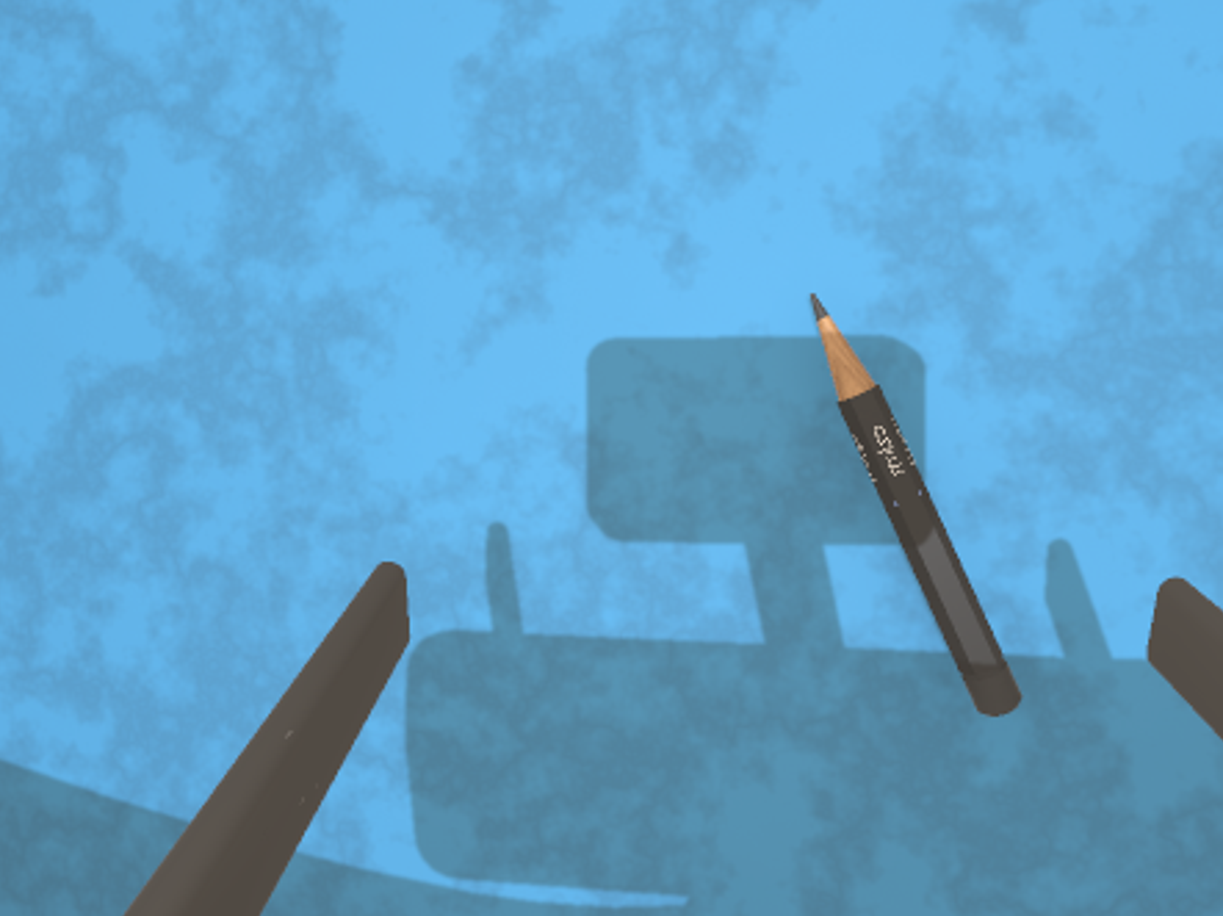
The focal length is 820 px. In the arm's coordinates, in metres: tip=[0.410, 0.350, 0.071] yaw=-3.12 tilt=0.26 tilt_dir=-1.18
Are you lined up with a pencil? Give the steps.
Pencil: at (920, 527)
Where the gripper would land: (768, 537)
Error right in the picture ≈ 0.029 m
Error up in the picture ≈ 0.005 m
Picture right, in the arm's axes = (cos(yaw), sin(yaw)) = (cos(-3.12), sin(-3.12)) = (-1.000, -0.022)
Picture up, in the arm's axes = (-sin(yaw), cos(yaw)) = (0.022, -1.000)
Move = error right · picture right + error up · picture up = 0.029 · (-1.000, -0.022) + 0.005 · (0.022, -1.000) = (-0.029, -0.006) m
Target = tip + move = (0.410, 0.350) + (-0.029, -0.006) = (0.381, 0.344) m
Distance to move = √((-0.029)² + (-0.006)²) = 0.030 m
Lined up (within 0.02 m)? 0.030 ≥ 0.02, so no
